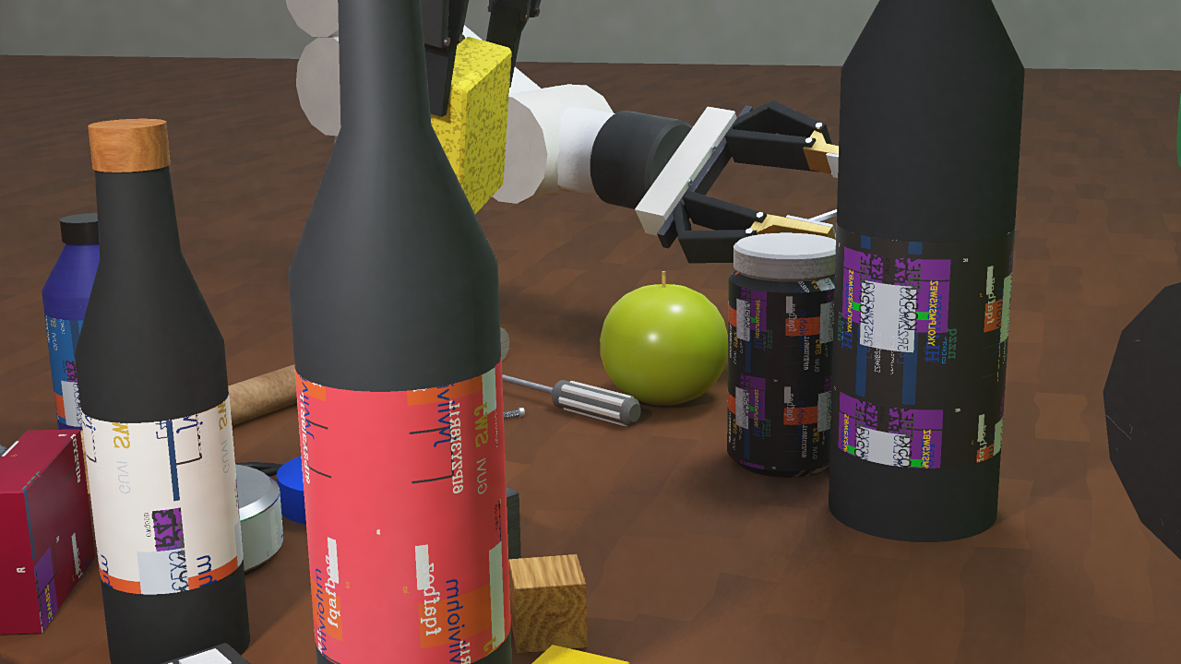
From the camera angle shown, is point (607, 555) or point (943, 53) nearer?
point (943, 53)

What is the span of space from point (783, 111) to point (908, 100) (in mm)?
350

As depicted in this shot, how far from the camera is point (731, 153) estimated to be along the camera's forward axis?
1053 mm

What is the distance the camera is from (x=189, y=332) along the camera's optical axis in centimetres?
59.7

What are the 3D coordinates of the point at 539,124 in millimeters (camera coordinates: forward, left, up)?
(1069, 37, 150)

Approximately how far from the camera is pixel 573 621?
2.102 ft

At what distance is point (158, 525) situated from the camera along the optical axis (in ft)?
1.984

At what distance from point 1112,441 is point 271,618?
40.0 centimetres

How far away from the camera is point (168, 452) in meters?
0.598

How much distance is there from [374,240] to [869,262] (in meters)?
0.302

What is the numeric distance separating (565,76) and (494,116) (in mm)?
2151

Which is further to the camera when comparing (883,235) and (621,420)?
(621,420)

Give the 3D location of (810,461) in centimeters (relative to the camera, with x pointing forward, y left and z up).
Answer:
(82.8, -12.3, -7.3)

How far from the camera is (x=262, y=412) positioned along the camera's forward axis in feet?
3.096

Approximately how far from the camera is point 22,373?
3.454ft

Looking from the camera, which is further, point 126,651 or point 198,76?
point 198,76

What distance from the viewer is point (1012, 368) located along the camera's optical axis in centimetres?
102.6
